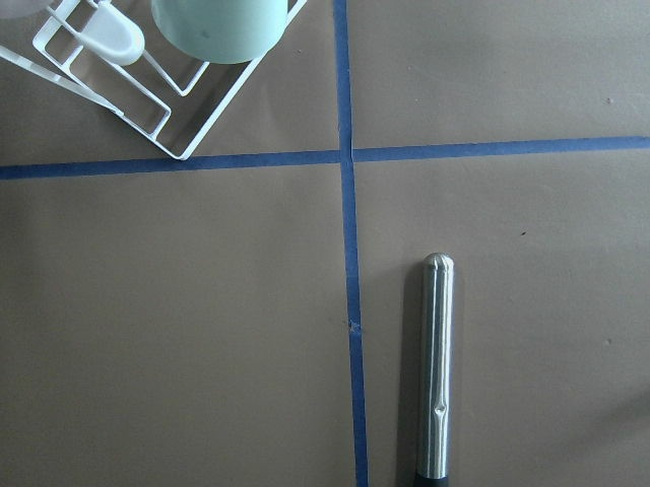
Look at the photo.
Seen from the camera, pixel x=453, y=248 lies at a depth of 36.7 centimeters.
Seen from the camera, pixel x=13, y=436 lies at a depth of 36.4 centimeters.
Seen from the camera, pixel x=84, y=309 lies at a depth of 35.7 centimeters.
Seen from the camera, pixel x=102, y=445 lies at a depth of 36.8 centimeters.
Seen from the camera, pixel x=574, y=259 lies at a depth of 37.3 centimeters.
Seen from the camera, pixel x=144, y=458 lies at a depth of 37.0 centimeters.
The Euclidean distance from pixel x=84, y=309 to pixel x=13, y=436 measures 11.6 centimeters.
